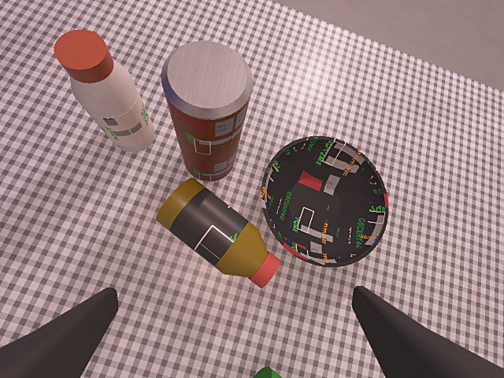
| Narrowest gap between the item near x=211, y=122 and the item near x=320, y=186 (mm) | 31 |
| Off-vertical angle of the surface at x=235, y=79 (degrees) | 90 |
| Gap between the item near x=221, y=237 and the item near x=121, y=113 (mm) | 65 |
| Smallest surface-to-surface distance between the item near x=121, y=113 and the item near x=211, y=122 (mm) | 35 |
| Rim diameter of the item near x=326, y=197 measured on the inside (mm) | 122 |
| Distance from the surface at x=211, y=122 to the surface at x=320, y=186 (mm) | 170 |
